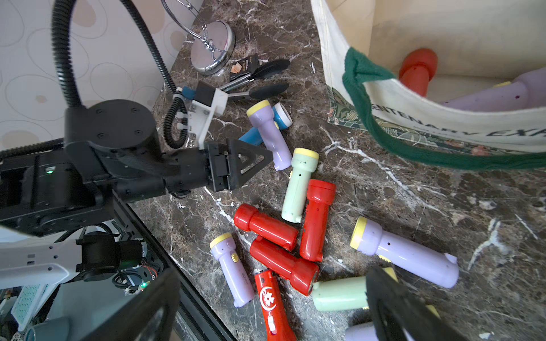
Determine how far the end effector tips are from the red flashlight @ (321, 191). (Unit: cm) 22.4 cm.
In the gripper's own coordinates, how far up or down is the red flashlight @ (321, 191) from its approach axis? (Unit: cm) Down 7.7 cm.
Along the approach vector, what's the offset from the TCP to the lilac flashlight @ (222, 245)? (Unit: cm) 20.1 cm.
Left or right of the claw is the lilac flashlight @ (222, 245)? Left.
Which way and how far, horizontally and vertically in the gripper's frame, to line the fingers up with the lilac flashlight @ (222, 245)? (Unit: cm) Left 9.6 cm; down 19.6 cm.
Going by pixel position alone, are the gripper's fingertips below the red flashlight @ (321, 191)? Yes.
